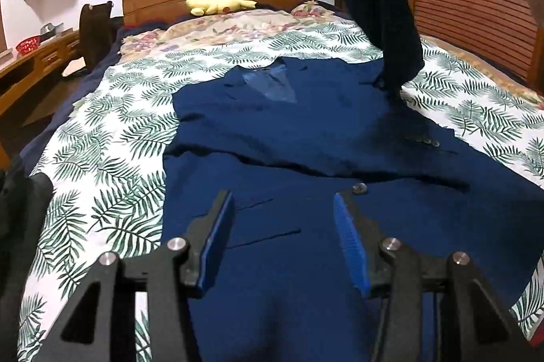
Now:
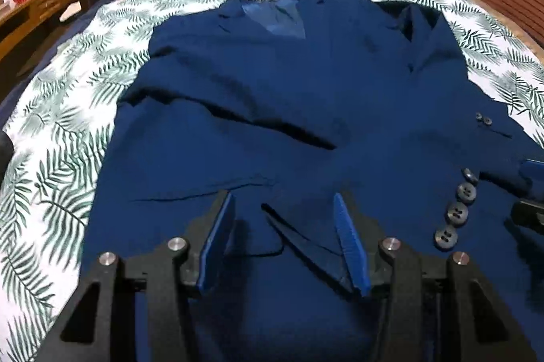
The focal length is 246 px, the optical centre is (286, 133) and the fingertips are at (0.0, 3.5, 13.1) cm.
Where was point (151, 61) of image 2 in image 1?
[182, 125]
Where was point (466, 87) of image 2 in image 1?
[421, 122]
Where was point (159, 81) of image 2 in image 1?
[194, 140]
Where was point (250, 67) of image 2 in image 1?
[260, 127]
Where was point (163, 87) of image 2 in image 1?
[200, 144]
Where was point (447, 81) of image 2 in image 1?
[405, 121]
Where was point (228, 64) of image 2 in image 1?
[245, 126]
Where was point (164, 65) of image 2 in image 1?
[195, 128]
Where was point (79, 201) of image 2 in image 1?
[143, 225]
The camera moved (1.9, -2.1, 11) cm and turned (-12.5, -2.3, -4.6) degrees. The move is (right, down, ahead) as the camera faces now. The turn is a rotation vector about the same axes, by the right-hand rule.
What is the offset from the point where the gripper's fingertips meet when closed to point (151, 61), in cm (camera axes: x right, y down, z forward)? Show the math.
Same point in image 1: (182, 125)
Lens distortion: too large to triangulate
Estimated depth ≈ 25.6 cm
Right of the camera ≈ -16.2 cm
Down from the camera ≈ -8.7 cm
Offset = (right, down, depth) − fingertips = (-16.2, -8.7, 25.6) − (0.0, 3.5, 13.1) = (-16.2, -12.2, 12.5) cm
Between the fingers? no
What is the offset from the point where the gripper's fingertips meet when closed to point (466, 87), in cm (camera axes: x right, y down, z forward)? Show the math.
Same point in image 1: (421, 122)
Lens distortion: too large to triangulate
Estimated depth ≈ 19.6 cm
Right of the camera ≈ 18.2 cm
Down from the camera ≈ -4.7 cm
Offset = (right, down, depth) − fingertips = (18.2, -4.7, 19.6) − (0.0, 3.5, 13.1) = (18.2, -8.2, 6.5) cm
Between the fingers? no
